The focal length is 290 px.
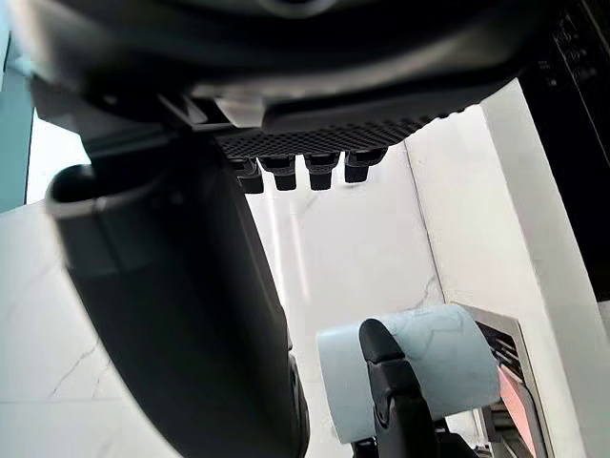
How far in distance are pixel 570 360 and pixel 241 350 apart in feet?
1.00

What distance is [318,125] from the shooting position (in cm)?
6.9

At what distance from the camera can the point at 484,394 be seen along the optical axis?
0.631 feet

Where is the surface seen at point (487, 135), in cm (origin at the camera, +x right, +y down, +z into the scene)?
(18.8, -10.4, 30.6)

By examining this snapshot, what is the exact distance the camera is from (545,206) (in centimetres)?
26.4

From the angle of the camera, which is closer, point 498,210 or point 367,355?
point 367,355

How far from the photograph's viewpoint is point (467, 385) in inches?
7.52

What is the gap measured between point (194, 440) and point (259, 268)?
0.04m

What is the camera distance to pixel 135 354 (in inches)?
2.05

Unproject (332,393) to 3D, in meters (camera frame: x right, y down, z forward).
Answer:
(0.015, 0.111, 0.200)

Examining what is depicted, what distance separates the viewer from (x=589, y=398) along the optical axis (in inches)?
9.04

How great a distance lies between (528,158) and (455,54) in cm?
29.1

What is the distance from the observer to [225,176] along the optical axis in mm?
60

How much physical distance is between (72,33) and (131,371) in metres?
0.06

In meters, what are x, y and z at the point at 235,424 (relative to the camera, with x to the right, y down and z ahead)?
(-0.017, 0.042, 0.064)

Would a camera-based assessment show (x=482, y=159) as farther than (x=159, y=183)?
Yes

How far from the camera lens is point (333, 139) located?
3.25 inches

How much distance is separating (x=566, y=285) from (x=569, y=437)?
0.413 feet

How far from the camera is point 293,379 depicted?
0.08 m

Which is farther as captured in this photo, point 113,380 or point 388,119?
point 113,380

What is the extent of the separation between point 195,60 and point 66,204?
3.0cm

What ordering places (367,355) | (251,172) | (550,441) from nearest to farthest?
(251,172) → (367,355) → (550,441)

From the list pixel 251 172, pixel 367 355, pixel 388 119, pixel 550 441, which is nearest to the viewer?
pixel 388 119
